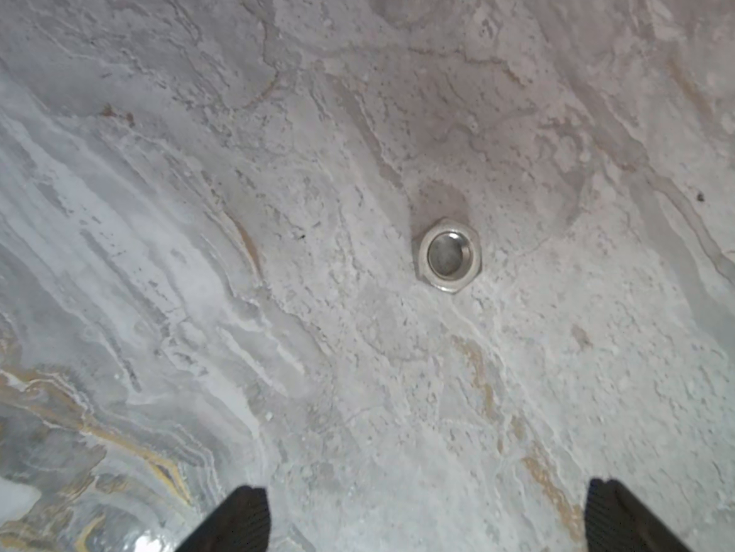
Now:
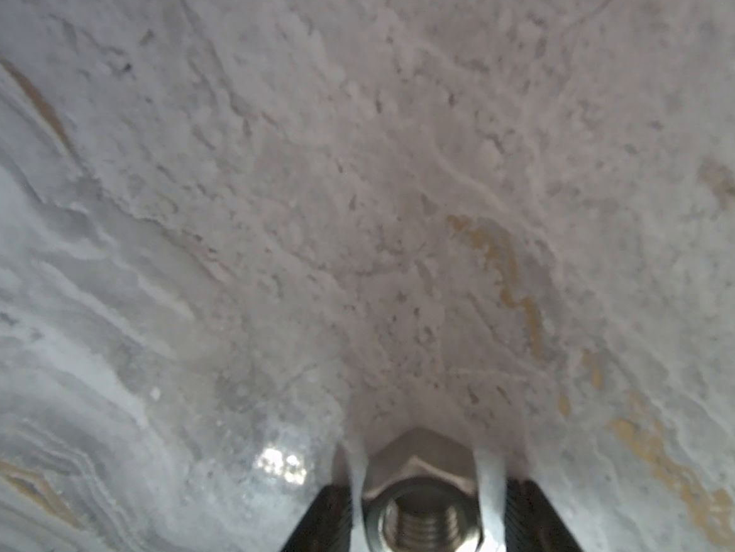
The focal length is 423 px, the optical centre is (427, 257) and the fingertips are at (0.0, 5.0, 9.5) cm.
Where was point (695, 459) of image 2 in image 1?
[565, 485]
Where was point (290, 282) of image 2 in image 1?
[364, 359]
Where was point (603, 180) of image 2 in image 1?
[528, 328]
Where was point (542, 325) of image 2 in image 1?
[493, 399]
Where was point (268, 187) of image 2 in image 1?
[362, 307]
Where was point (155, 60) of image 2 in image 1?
[318, 235]
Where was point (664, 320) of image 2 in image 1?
[553, 404]
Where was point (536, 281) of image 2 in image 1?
[492, 375]
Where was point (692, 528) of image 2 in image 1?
[562, 528]
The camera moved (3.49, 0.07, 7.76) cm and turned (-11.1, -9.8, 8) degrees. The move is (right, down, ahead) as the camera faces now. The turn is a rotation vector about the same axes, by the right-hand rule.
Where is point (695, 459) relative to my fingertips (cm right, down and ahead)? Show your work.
Match in image 1: (565, 485)
Lens distortion: small, but non-square pixels can throw off triangulation
Estimated depth: about 9.3 cm
Right of the camera: about 5.9 cm
Down from the camera: about 4.2 cm
From the fingertips = (right, down, depth) - fingertips = (5.9, 4.2, 9.3) - (0.0, 5.0, 9.5) = (5.9, -0.8, -0.2) cm
Is that point where the fingertips would close? no
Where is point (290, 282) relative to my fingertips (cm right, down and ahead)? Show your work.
Match in image 1: (364, 359)
Lens distortion: small
Without the rotation = (364, 359) rotated by (11.1, 9.8, -8) degrees = (446, 277)
Disparity in x = 446 - 290 = 156 px
Pixels from centre = 446 - 427 = 19 px
Depth = (focal length * move right - pixels from centre * move ahead) / disparity = (423 * 3.49 - 19 * 7.76) / 156 = (1476.27 - 147.44) / 156 = 1328.83 / 156 = 8.5 cm
Right of the camera = (x - centre x) * depth / focal length = (290 - 427) * 8.5 / 423 = -2.8 cm
Down from the camera = (y - centre y) * depth / focal length = (282 - 257) * 8.5 / 423 = 0.5 cm
From the fingertips = (right, down, depth) - fingertips = (-2.8, 0.5, 8.5) - (0.0, 5.0, 9.5) = (-2.8, -4.5, -1.0) cm
Is that point where the fingertips would close? no
